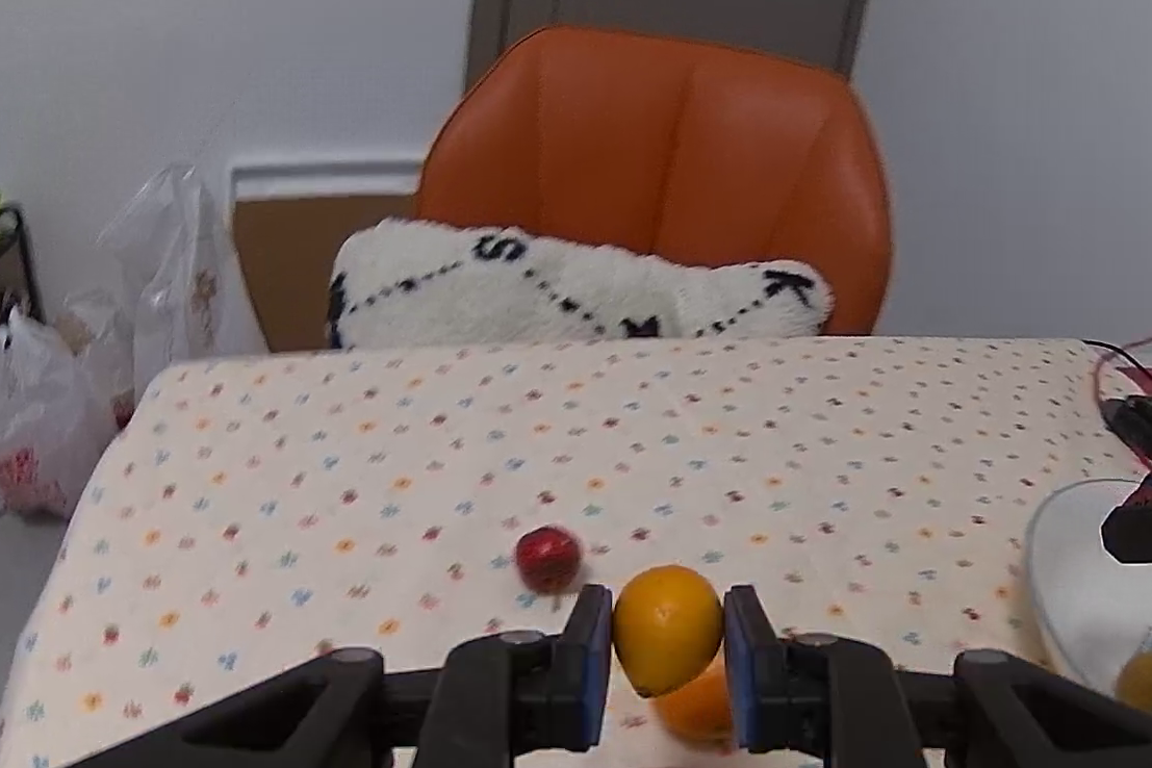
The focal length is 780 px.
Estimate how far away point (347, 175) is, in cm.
145.3
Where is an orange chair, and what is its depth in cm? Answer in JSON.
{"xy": [670, 194], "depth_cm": 80.1}
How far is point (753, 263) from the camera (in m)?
0.743
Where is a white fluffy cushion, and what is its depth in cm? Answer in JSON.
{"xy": [577, 292], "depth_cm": 70.6}
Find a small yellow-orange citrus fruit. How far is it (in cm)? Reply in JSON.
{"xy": [667, 629], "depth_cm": 14.5}
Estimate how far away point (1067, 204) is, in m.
1.159
